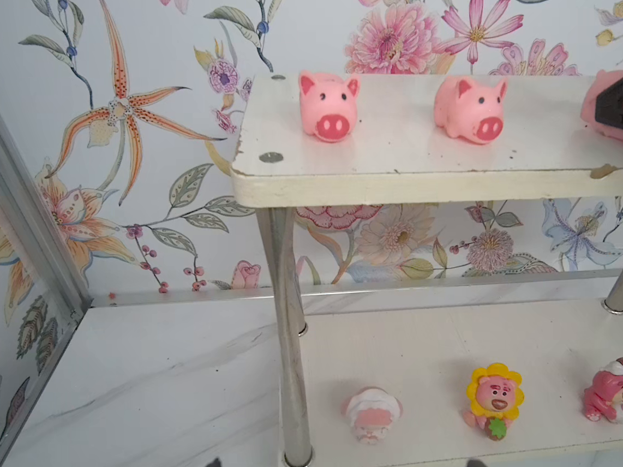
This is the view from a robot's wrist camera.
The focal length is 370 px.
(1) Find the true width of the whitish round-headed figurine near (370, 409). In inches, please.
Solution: roughly 2.0 inches
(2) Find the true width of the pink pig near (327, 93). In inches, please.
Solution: roughly 1.2 inches
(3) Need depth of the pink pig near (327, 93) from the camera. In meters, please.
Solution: roughly 0.188 meters
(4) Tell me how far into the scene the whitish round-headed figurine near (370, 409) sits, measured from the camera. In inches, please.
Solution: roughly 13.4 inches
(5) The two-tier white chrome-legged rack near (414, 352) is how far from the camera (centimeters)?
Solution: roughly 45.9 centimeters
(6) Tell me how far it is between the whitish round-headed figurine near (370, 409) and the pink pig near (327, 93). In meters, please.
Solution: roughly 0.255 meters
